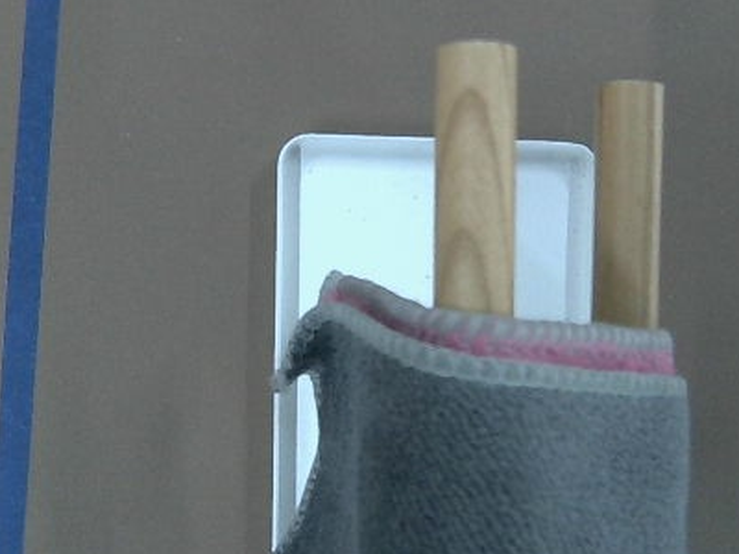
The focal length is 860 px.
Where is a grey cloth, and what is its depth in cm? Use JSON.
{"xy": [486, 538], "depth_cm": 14.8}
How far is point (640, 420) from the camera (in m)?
0.164
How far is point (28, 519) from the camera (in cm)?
26.6
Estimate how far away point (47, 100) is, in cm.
26.7
